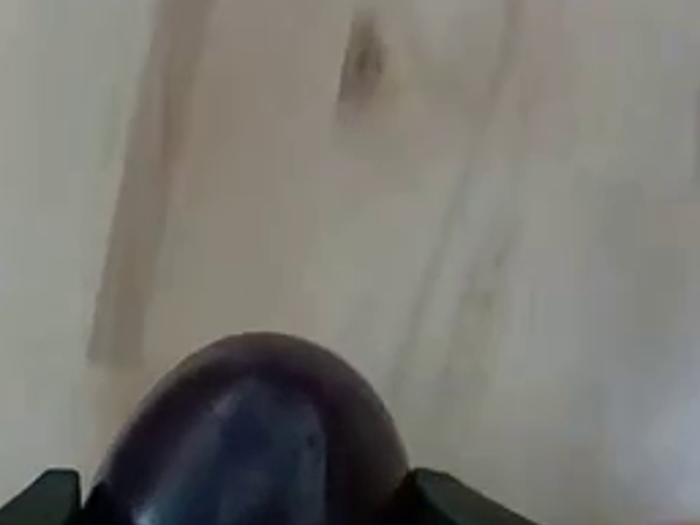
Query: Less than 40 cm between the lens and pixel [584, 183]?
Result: yes
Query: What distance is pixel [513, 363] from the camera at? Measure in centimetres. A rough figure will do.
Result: 17
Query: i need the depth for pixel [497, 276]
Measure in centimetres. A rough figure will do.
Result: 17
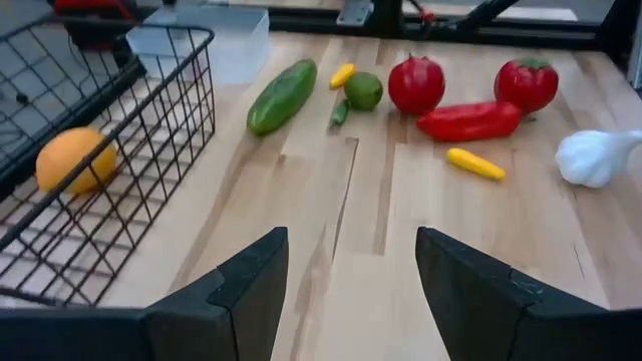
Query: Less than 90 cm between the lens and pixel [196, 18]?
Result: yes
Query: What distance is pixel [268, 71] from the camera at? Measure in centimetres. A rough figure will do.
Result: 52
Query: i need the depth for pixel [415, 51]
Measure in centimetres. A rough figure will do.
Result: 54
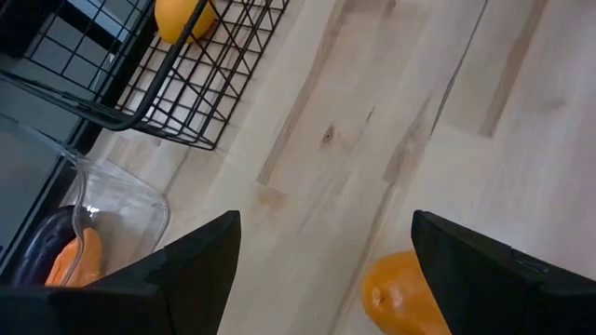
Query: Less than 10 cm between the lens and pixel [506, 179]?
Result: no
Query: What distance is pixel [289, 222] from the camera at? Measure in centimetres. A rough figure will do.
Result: 27
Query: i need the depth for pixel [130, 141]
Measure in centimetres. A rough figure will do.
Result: 36
